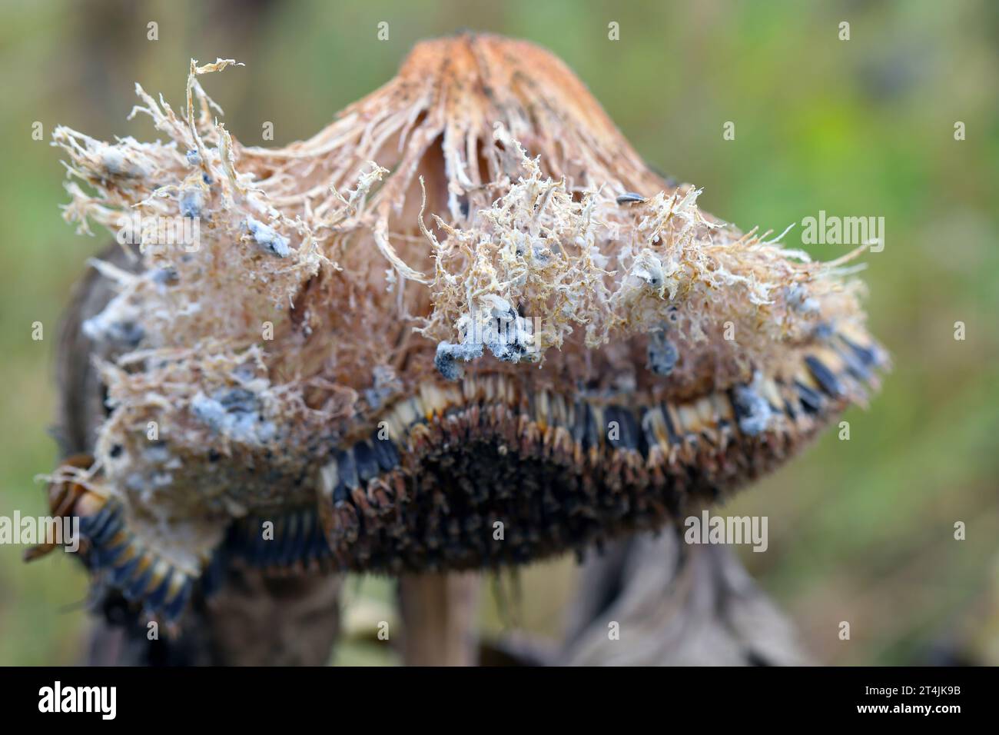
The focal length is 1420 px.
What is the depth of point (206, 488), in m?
0.26
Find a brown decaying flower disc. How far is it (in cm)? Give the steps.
Pixel: (430, 335)
Opposite edges: (95, 347), (862, 317)
Size in the image = √((862 − 95)² + (347 − 317)²) = 768 px
Actual size ≈ 13.5 cm
Depth = focal length × actual size ÷ size in the image = 1420 × 13.5 ÷ 768 = 25.0 cm
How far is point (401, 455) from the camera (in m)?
0.24
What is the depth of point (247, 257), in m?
0.24
